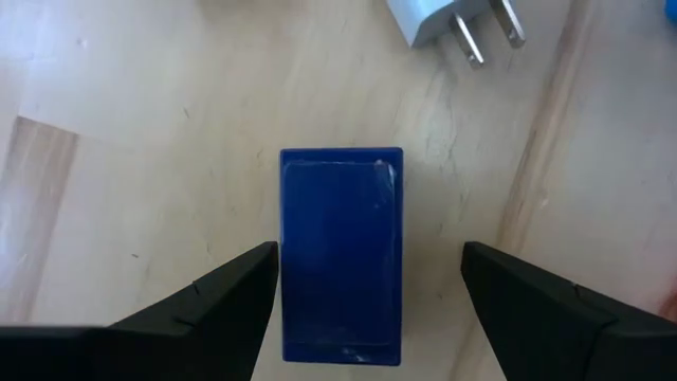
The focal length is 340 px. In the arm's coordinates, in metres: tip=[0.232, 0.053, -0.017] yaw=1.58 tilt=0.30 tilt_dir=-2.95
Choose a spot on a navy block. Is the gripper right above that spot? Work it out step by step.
Navy block: at (341, 254)
Going straight down, the gripper lands at: (373, 253)
Offset right in the picture ≈ -0.009 m
Offset up in the picture ≈ 0.004 m
Picture right, in the arm's axes = (cos(yaw), sin(yaw)) = (cos(1.58), sin(1.58)) = (-0.009, 1.000)
Picture up, in the arm's axes = (-sin(yaw), cos(yaw)) = (-1.000, -0.009)
Move = offset right * picture right + offset up * picture up = -0.009 * (-0.009, 1.000) + 0.004 * (-1.000, -0.009) = (-0.004, -0.009) m
New position = tip + move = (0.232, 0.053) + (-0.004, -0.009) = (0.228, 0.044) m
Distance to move = sqrt((-0.004)^2 + (-0.009)^2) = 0.010 m
Lined up (within 0.02 m)? 0.010 < 0.02, so yes
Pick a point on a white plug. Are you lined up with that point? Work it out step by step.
White plug: at (439, 21)
Going straight down, the gripper lands at: (373, 253)
Offset right in the picture ≈ 0.017 m
Offset up in the picture ≈ 0.066 m
Picture right, in the arm's axes = (cos(yaw), sin(yaw)) = (cos(1.58), sin(1.58)) = (-0.009, 1.000)
Picture up, in the arm's axes = (-sin(yaw), cos(yaw)) = (-1.000, -0.009)
Move = offset right * picture right + offset up * picture up = 0.017 * (-0.009, 1.000) + 0.066 * (-1.000, -0.009) = (-0.066, 0.016) m
New position = tip + move = (0.232, 0.053) + (-0.066, 0.016) = (0.166, 0.069) m
Distance to move = sqrt((-0.066)^2 + 0.016^2) = 0.068 m
Lined up (within 0.02 m)? 0.068 >= 0.02, so no
